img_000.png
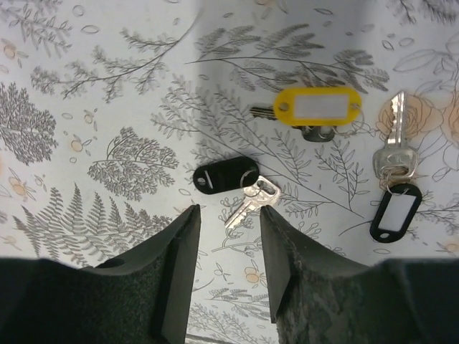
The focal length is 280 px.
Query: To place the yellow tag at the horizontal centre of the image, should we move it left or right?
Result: Left.
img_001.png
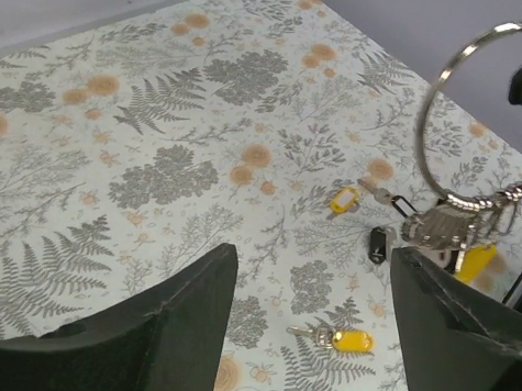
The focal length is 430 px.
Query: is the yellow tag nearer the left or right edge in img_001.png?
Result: Right.
